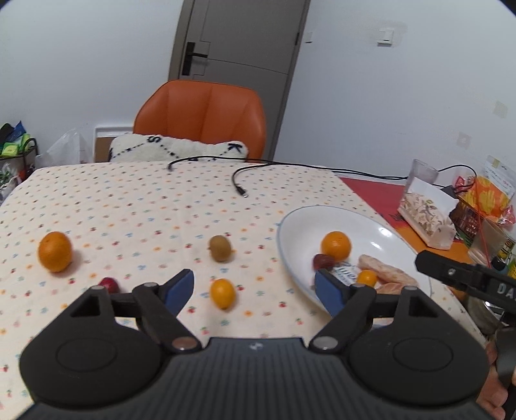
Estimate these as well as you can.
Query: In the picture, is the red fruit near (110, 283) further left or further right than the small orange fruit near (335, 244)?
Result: left
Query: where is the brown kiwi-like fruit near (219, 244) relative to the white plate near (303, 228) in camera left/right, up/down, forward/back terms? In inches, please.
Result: left 4 / down 1 / back 2
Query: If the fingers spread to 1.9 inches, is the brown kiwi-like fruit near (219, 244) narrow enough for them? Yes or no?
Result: yes
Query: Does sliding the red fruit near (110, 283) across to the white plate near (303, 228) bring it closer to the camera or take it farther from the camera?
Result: farther
